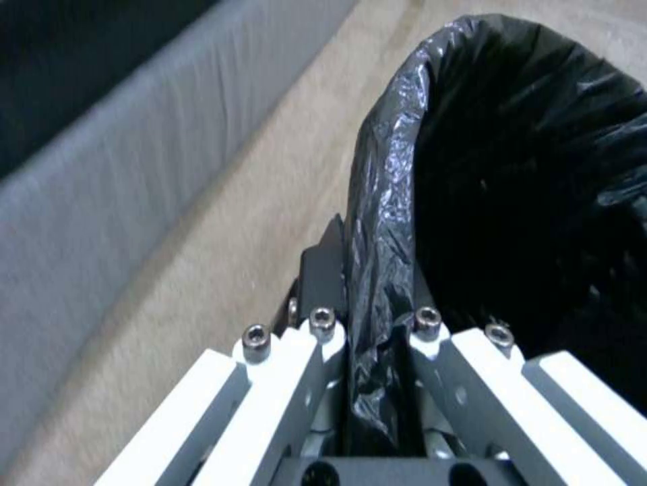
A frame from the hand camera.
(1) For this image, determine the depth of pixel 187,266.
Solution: I'd say 45.9 cm.
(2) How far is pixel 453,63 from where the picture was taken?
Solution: The depth is 14.3 cm.
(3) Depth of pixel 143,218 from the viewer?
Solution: Roughly 41.0 cm from the viewpoint.
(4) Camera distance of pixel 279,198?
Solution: That's 54.1 cm.
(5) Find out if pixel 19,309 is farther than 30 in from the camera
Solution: No
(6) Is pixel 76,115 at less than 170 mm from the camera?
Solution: No
